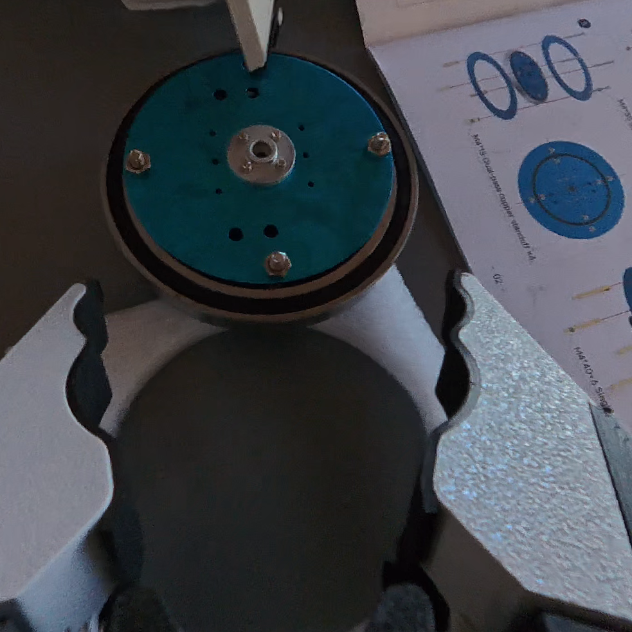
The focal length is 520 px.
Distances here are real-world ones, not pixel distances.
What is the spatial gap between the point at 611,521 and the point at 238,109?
140 mm

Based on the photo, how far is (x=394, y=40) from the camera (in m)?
0.207

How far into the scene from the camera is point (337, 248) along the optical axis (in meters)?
0.146

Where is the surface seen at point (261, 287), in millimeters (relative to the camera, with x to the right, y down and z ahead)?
(-15, -8, 141)

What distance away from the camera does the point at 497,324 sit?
11.2cm

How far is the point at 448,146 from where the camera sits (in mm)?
194

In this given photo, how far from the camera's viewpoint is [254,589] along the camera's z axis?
0.461 feet

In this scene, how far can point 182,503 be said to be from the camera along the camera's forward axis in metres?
0.145

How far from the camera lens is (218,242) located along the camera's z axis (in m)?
0.142

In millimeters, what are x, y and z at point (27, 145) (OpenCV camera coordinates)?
(-101, -59, 173)

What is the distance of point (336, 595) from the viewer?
0.471 feet

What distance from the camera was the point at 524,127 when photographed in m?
0.201

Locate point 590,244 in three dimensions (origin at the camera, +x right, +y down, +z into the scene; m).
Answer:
(0.095, -0.025, 0.190)
